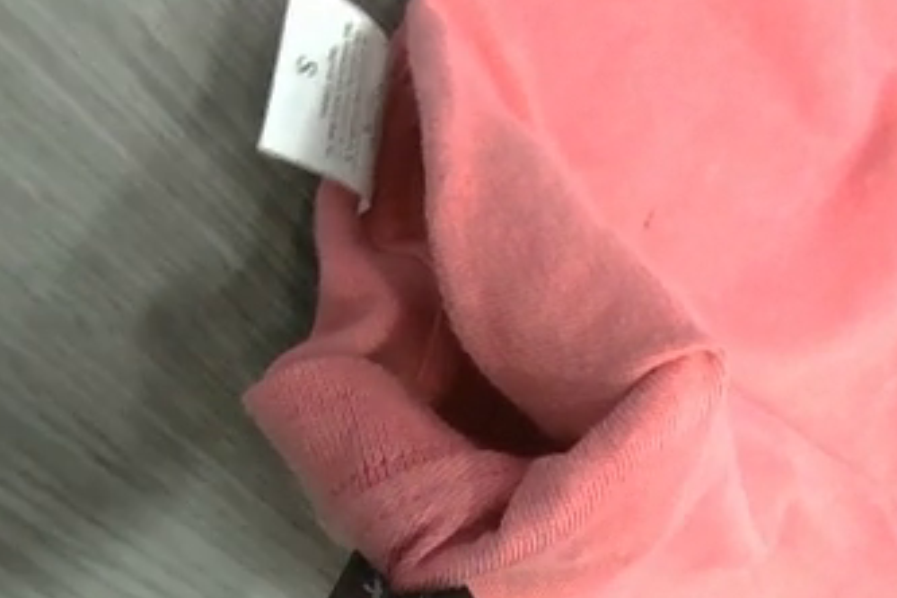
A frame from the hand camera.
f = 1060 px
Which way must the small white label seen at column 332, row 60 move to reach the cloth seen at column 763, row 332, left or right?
right

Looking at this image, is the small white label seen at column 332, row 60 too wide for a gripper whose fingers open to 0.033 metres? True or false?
false

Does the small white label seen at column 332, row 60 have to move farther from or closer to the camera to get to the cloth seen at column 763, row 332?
farther

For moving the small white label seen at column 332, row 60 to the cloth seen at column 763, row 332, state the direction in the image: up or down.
down

